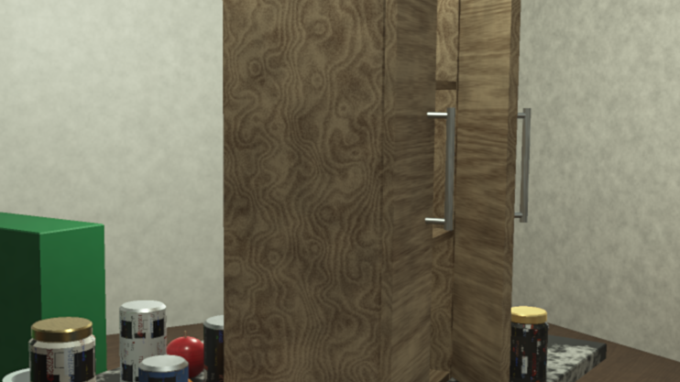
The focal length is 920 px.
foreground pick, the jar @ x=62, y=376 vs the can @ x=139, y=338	the jar
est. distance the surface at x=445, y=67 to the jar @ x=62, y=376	678 millimetres
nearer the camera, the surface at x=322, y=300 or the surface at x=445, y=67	the surface at x=322, y=300
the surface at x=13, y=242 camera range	2563 millimetres
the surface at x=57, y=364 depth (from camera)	1068 millimetres
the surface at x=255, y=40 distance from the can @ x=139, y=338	466 millimetres
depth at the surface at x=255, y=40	1121 millimetres
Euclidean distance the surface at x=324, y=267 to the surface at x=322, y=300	42 millimetres
